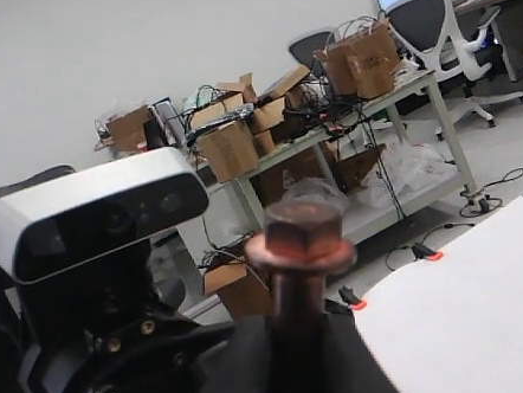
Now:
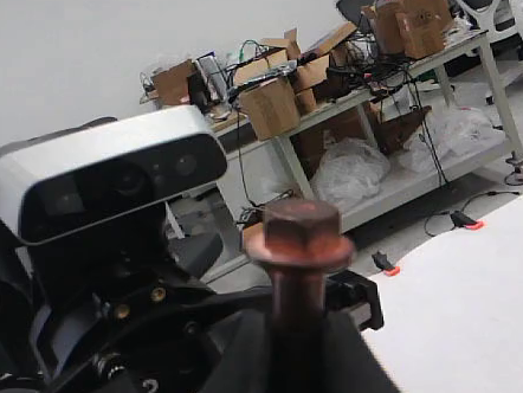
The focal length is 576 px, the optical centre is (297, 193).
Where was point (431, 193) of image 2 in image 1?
[391, 228]
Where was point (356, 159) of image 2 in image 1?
[316, 197]
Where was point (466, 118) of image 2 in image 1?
[420, 154]
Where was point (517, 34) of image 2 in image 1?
[462, 73]
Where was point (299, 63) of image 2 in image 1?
[256, 106]
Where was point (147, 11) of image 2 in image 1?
[100, 59]
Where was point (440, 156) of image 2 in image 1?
[397, 192]
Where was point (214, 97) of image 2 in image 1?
[172, 142]
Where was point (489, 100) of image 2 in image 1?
[439, 136]
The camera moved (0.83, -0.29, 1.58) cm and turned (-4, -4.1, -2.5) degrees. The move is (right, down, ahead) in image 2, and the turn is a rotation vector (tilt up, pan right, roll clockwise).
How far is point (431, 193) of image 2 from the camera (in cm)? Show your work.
Same point in image 1: (391, 228)
Lens distortion: small
Corrected for the turn = (391, 228) rotated by (4, 4.1, 2.5) degrees = (433, 193)
Shift in x = 433 − 431 = 2 px, too small to triangulate
Estimated depth ≈ 264.4 cm
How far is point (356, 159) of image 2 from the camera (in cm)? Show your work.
Same point in image 1: (316, 197)
Lens distortion: small
Corrected for the turn = (316, 197) rotated by (4, 4.1, 2.5) degrees = (358, 158)
Shift in x = 358 − 356 = 2 px, too small to triangulate
Estimated depth ≈ 259.8 cm
